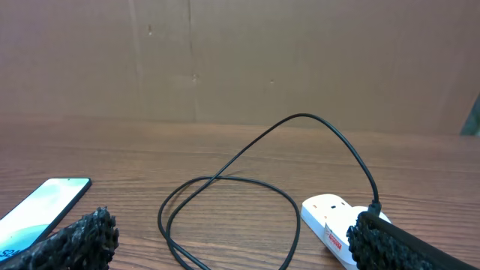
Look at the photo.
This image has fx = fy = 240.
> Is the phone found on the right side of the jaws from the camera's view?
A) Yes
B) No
B
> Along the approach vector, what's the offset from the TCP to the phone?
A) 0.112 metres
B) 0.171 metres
B
